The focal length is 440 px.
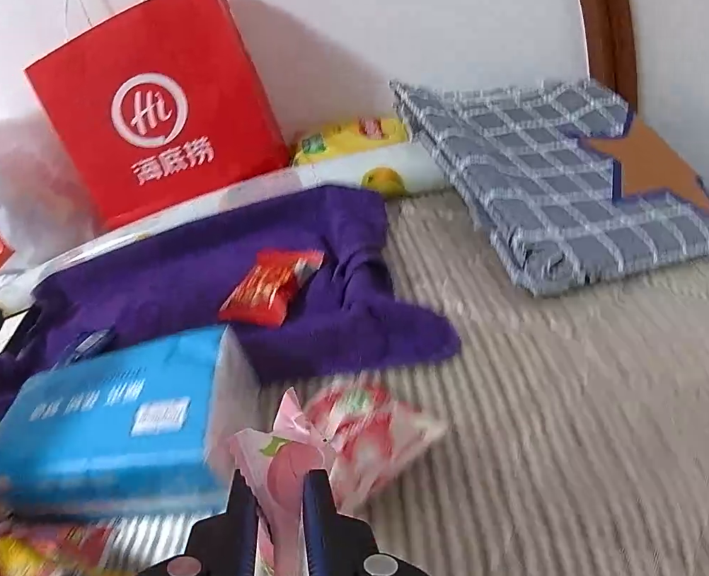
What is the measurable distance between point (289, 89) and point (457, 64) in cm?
21.9

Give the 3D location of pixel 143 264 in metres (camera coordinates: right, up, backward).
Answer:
(-0.213, 0.030, -0.410)

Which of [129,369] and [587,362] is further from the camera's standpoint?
[587,362]

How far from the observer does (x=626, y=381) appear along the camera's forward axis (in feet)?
0.694

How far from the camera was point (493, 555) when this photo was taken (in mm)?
152

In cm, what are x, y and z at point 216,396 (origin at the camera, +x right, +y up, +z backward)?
(-6.1, -4.8, -18.2)

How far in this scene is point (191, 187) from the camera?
1.486 ft

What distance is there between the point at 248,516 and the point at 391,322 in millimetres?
169

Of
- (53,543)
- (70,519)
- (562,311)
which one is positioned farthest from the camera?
(562,311)

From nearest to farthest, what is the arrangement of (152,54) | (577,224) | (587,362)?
(587,362), (577,224), (152,54)

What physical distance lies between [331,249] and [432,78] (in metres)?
0.314

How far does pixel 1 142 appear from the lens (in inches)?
15.08

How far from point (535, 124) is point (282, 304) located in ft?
1.100

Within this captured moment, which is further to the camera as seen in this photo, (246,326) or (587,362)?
(246,326)

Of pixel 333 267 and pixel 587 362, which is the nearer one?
pixel 587 362

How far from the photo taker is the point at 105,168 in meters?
0.426

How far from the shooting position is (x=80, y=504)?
0.560ft

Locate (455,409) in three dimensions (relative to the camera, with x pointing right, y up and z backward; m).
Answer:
(0.055, -0.062, -0.220)

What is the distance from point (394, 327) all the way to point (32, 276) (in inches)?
17.16

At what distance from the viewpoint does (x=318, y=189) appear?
15.84 inches

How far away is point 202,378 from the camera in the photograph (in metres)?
0.189

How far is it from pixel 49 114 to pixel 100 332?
0.275m

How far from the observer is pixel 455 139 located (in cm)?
35.3
